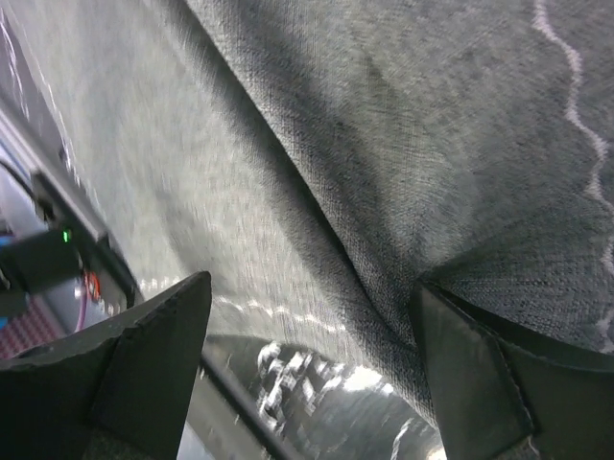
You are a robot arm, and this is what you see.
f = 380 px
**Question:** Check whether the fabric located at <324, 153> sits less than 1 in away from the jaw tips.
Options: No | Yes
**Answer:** No

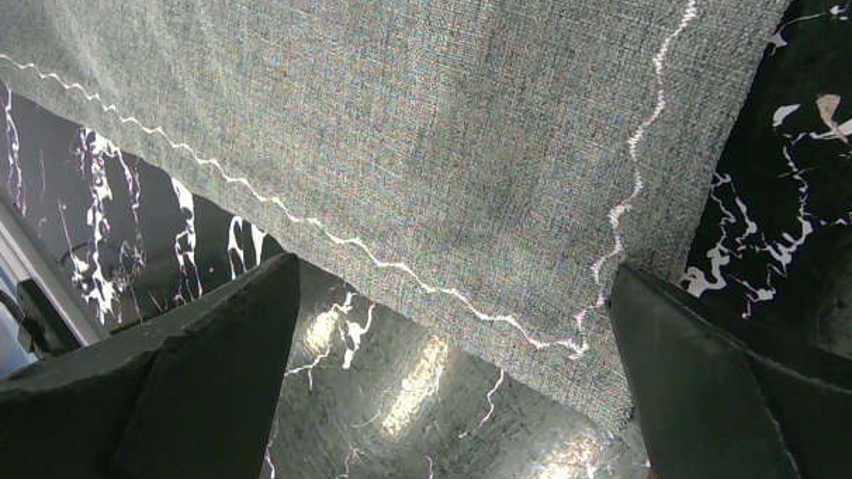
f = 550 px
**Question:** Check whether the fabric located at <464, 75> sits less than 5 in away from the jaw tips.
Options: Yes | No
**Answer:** Yes

